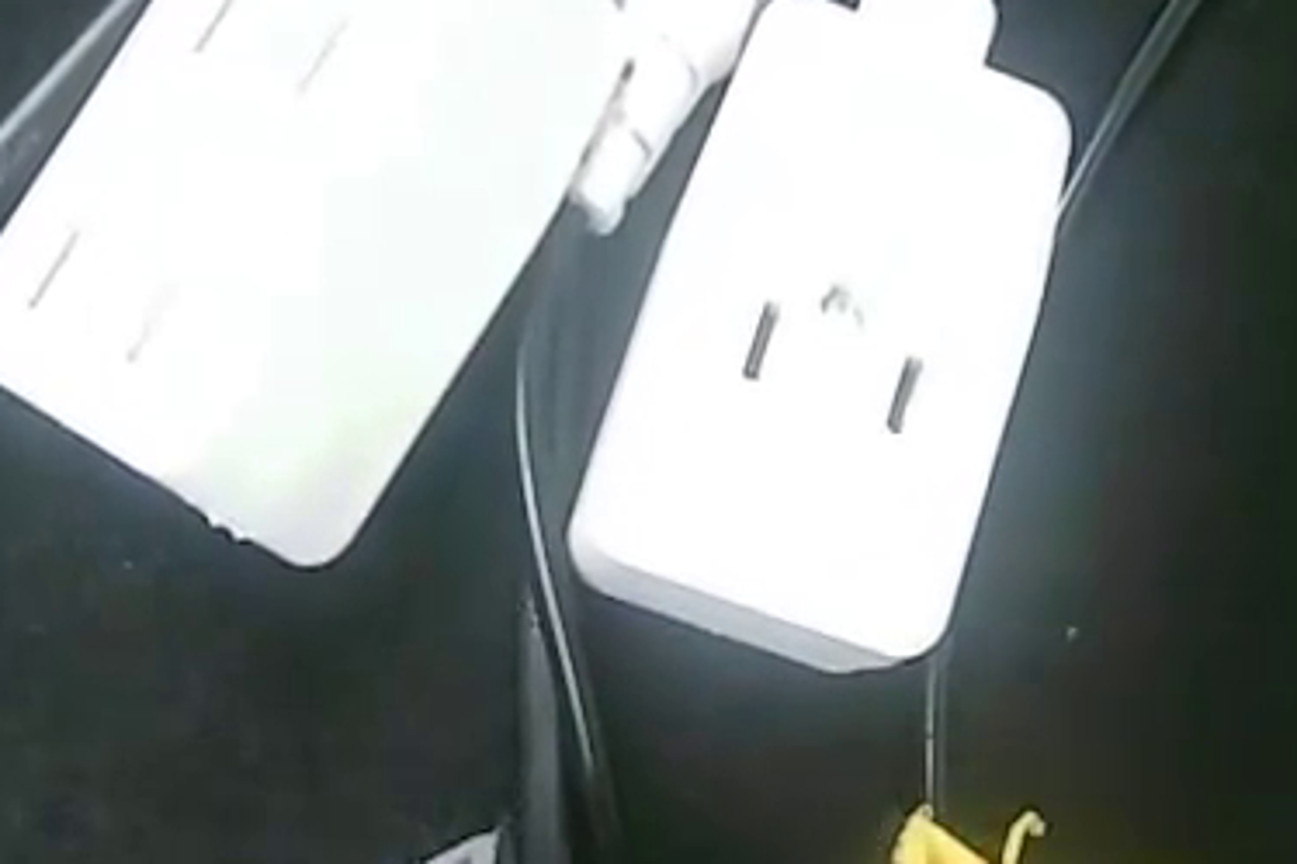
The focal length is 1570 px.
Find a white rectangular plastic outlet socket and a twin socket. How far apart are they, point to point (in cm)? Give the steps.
White rectangular plastic outlet socket: pixel (816, 324), depth ~ 12.6 cm
Twin socket: pixel (310, 185), depth ~ 11.7 cm
Difference across the image ~ 3.9 cm
Depth difference = 12.6 - 11.7 = 0.9 cm
Total distance = sqrt(difference across the image**2 + depth difference**2) = sqrt(3.9**2 + 0.9**2) = 4.0 cm
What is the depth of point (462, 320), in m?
0.122
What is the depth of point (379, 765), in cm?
14.0
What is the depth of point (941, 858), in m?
0.127
